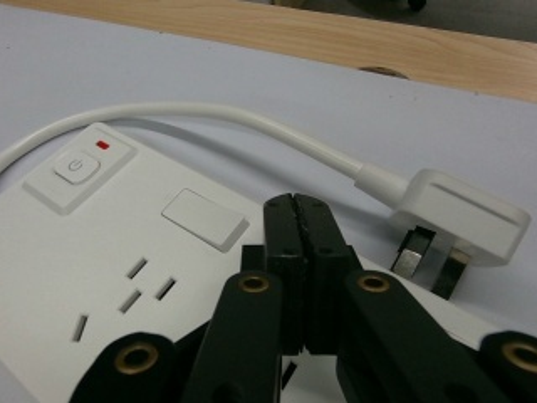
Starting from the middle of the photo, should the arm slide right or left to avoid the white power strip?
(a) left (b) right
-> b
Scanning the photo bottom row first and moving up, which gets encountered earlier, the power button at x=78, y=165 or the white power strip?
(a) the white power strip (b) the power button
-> a
